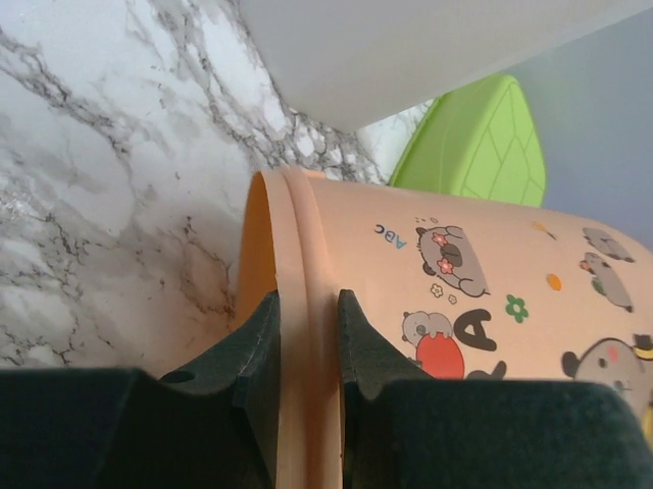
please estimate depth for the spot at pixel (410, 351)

That's 14.6 centimetres.

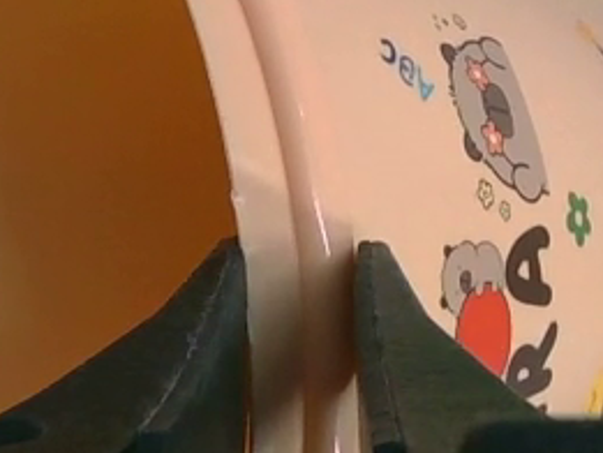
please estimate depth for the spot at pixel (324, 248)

That's 14.0 centimetres.

